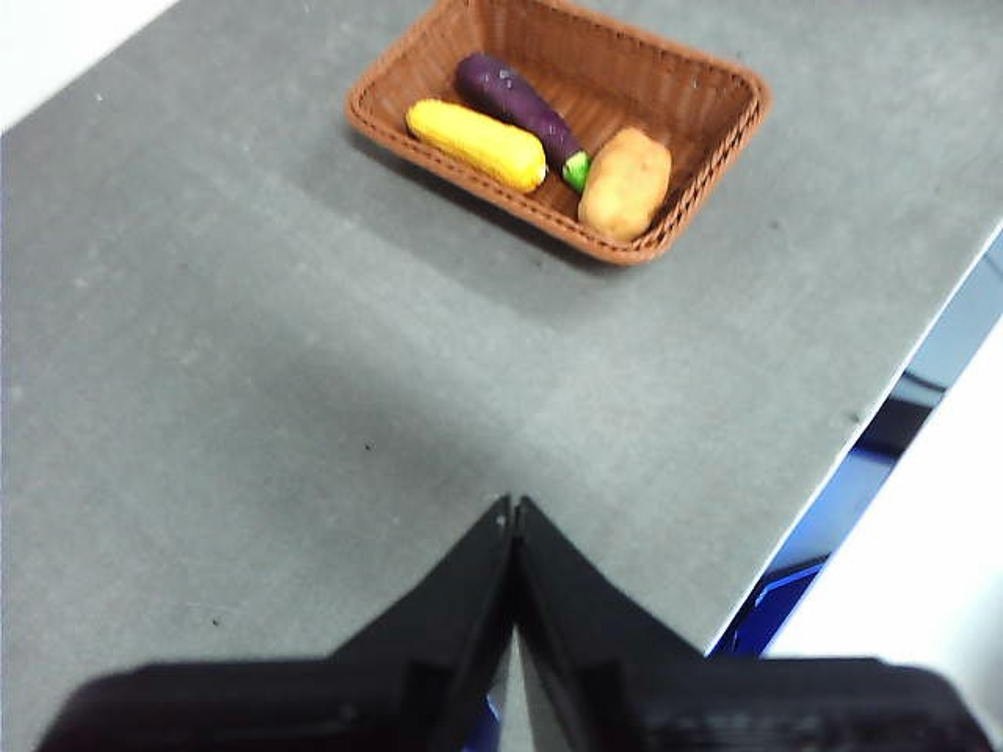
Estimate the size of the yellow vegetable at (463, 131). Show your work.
Actual size ≈ 12.0 cm
Edge pixels: (413, 106), (546, 173)
Size in the image = √((546 − 413)² + (173 − 106)²) = 149 px
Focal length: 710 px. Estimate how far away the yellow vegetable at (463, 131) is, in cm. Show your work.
Distance = focal length × actual size ÷ size in the image = 710 × 12.0 ÷ 149 = 57.2 cm
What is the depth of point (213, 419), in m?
0.524
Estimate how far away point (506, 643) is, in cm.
11.9
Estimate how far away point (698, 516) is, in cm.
45.0
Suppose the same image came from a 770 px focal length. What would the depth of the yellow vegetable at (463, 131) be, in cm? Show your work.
Distance = focal length × actual size ÷ size in the image = 770 × 12.0 ÷ 149 = 62.0 cm
